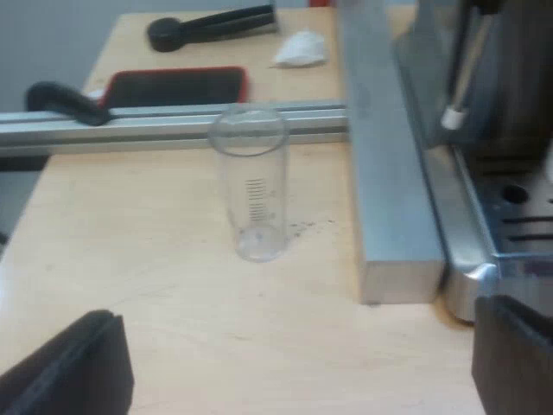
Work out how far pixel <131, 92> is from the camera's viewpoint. Approximately 54.8 centimeters
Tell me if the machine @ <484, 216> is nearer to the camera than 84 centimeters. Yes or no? Yes
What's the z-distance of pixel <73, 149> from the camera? Approximately 49.9 centimeters
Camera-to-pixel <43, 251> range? Approximately 42.0 centimeters
